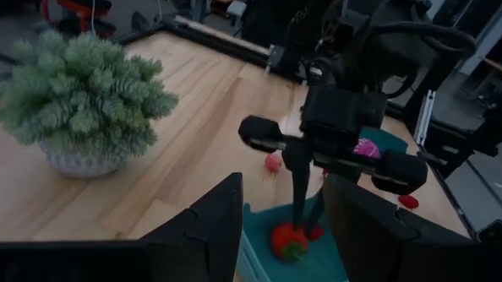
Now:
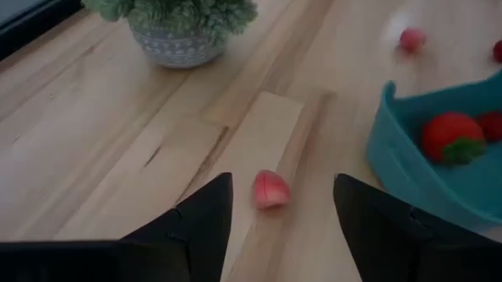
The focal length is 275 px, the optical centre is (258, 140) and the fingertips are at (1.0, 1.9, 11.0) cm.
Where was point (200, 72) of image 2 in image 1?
[100, 181]
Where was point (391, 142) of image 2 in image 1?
[245, 251]
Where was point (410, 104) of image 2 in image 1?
[262, 216]
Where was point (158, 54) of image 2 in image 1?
[62, 165]
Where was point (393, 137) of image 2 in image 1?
[245, 247]
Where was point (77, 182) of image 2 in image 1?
out of view
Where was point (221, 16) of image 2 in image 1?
[126, 144]
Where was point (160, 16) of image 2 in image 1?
[74, 142]
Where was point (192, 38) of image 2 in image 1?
[98, 156]
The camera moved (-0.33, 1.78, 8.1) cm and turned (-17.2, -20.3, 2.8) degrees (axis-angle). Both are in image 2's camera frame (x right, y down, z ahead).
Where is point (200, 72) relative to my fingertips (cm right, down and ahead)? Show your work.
Same point in image 1: (100, 181)
Lens distortion: small
Corrected for the turn = (100, 181) rotated by (17.2, 20.3, -2.8) degrees = (212, 102)
Disparity in y = 102 - 72 = 30 px
Pixels from centre = 102 - 140 = -38 px
Depth = (focal length · move down - pixels from centre · move ahead) / disparity = (275 · 1.78 - (-38) · 8.1) / 30 = (489.5 - (-307.8)) / 30 = 797.3 / 30 = 26.6 cm
Right of the camera ≈ -5.7 cm
Down from the camera ≈ -6.7 cm
From the fingertips = (right, down, depth) - fingertips = (-5.7, -6.7, 26.6) - (1.0, 1.9, 11.0) = (-6.7, -8.6, 15.6) cm
Between the fingers? no
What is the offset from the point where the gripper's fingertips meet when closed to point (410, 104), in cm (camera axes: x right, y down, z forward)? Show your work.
Same point in image 1: (262, 216)
Lens distortion: small
Corrected for the turn = (262, 216) rotated by (17.2, 20.3, -2.8) degrees = (365, 130)
Disparity in x = 365 - 410 = -45 px
Pixels from centre = 365 - 258 = 107 px
Depth = (focal length · move right - pixels from centre · move ahead) / disparity = (275 · (-0.33) - 107 · 8.1) / (-45) = (-90.75 - 866.7) / (-45) = -957.45 / (-45) = 21.3 cm
Right of the camera = (x - centre x) · depth / focal length = (410 - 258) · 21.3 / 275 = 11.8 cm
Down from the camera = (y - centre y) · depth / focal length = (104 - 140) · 21.3 / 275 = -2.8 cm
From the fingertips = (right, down, depth) - fingertips = (11.8, -2.8, 21.3) - (1.0, 1.9, 11.0) = (10.8, -4.7, 10.3) cm
Between the fingers? no
